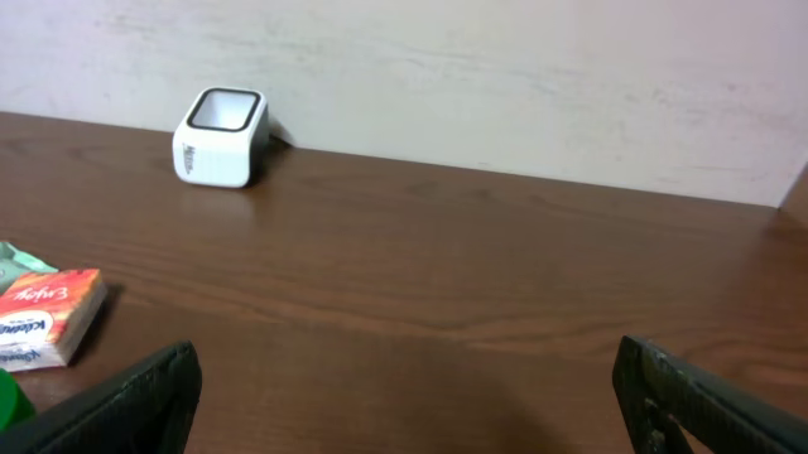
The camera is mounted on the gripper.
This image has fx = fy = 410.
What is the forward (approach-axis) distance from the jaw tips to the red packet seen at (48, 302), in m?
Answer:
The red packet seen at (48, 302) is 0.149 m ahead.
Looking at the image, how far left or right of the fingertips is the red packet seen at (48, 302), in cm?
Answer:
It comes to 23.3 cm to the left.
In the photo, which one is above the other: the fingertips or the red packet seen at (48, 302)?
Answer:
In the photo, the red packet seen at (48, 302) is above the fingertips.
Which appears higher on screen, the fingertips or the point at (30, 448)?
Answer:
In the 2D image, the fingertips appear higher than the point at (30, 448).
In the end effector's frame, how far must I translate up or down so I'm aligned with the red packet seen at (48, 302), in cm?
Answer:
In gripper coordinates, the vertical correction needed to align with the red packet seen at (48, 302) is 8.6 cm down.
